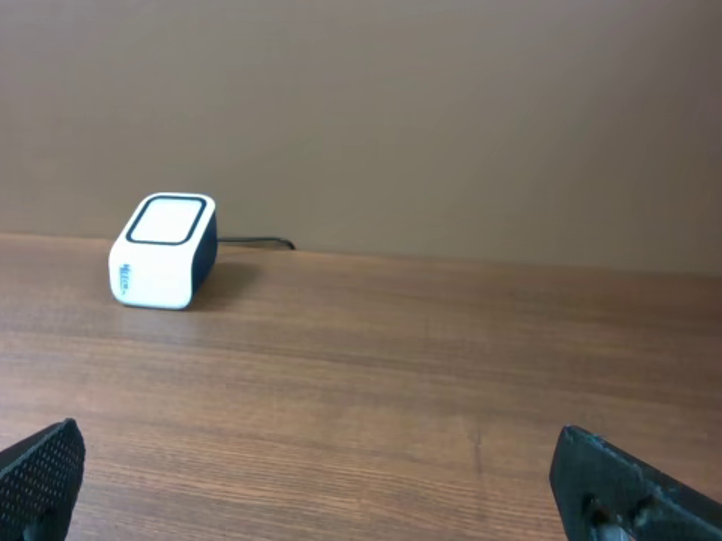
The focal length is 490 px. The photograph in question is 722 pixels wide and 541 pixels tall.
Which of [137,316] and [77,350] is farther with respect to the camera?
[137,316]

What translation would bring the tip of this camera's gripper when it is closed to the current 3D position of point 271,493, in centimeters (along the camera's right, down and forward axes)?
(-4.7, 10.4, 20.4)

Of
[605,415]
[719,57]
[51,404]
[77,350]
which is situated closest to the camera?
[51,404]

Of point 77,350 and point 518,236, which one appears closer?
point 77,350

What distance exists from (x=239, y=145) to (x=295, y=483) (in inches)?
16.13

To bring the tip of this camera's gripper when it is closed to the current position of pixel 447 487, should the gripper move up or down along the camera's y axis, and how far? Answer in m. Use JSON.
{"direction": "down", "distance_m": 0.103}

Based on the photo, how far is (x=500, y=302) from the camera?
534mm

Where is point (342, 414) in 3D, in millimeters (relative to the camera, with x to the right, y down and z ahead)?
(-15, 108, 366)

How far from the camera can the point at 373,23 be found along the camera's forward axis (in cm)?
51.2

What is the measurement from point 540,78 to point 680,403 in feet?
1.11

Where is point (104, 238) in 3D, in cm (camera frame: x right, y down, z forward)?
(-35.5, -4.5, 64.4)

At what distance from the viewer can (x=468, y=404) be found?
385 millimetres

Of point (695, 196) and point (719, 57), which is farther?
point (695, 196)

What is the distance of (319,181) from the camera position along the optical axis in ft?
1.95

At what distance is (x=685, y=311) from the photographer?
21.20 inches

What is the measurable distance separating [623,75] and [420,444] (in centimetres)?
43.6

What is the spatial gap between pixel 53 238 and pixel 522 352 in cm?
61.1

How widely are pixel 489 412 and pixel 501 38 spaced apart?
1.233 ft

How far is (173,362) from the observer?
1.339ft

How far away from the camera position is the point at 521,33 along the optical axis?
512mm

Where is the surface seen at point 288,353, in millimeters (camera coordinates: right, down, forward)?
(-66, 74, 431)

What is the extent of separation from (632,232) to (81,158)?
68.6 cm

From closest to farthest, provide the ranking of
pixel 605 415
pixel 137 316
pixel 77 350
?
pixel 605 415 < pixel 77 350 < pixel 137 316

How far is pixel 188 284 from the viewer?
473 mm

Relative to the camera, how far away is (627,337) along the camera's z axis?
1.595ft

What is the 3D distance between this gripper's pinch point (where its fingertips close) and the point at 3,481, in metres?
0.05

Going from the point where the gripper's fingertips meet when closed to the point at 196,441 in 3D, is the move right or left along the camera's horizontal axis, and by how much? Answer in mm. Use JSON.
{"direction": "left", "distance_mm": 107}
